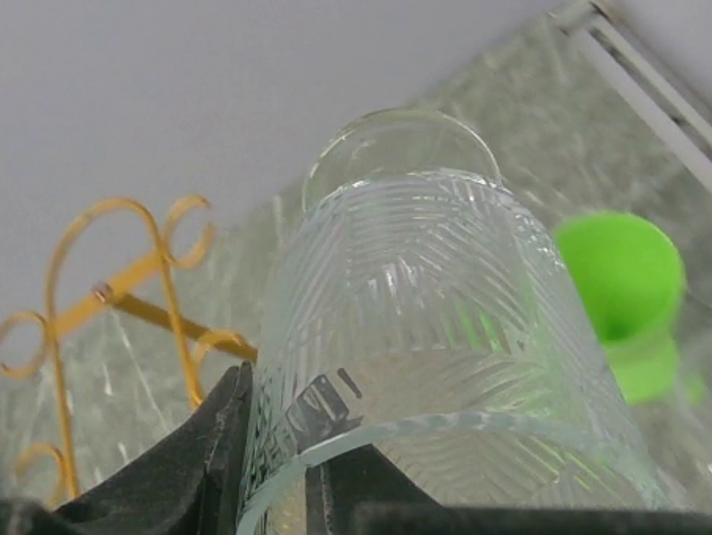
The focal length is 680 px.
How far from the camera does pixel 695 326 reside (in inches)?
20.81

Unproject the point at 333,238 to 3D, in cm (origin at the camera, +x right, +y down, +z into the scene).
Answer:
(-0.5, -0.6, 13.9)

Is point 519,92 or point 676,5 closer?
point 676,5

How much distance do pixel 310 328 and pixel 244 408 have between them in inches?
0.72

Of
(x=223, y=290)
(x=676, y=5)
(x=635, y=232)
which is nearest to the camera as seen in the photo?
(x=635, y=232)

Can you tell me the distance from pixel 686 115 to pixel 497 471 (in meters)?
0.564

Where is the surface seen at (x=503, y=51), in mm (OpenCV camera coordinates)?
(145, -214, 698)

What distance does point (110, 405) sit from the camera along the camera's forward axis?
739 mm

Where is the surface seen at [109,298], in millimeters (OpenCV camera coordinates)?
(-122, 15, 329)

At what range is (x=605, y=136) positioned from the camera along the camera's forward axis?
24.34 inches

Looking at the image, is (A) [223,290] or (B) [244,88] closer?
(B) [244,88]

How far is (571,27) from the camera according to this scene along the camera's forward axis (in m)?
0.684

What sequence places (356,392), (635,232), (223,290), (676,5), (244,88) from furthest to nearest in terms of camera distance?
(223,290)
(244,88)
(676,5)
(635,232)
(356,392)

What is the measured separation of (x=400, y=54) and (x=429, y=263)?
0.584 m

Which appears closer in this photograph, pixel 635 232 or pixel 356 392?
pixel 356 392

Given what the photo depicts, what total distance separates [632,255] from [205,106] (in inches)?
15.52

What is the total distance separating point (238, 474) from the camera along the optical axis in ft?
0.334

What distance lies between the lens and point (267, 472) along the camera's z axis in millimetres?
104

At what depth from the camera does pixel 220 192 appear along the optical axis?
71.9cm

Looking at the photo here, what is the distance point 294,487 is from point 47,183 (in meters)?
0.598

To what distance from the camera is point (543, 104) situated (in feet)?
2.155

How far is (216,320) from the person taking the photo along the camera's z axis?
724 millimetres

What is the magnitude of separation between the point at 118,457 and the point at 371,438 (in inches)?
26.93
